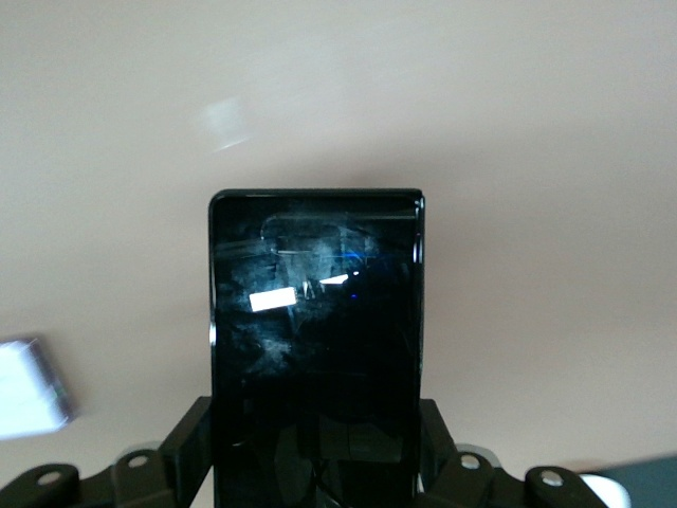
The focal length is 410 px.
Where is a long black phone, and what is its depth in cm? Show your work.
Position in the image: (314, 338)
Edges: (211, 348), (421, 348)
Apparent size = 421 − 211 = 210 px
Actual size ≈ 7.0 cm
Distance = focal length × actual size / apparent size = 410 × 7.0 / 210 = 13.7 cm
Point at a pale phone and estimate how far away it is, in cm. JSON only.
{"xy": [31, 387], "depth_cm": 33.9}
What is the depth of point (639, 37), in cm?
26.8
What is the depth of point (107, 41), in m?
0.267
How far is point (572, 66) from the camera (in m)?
0.273
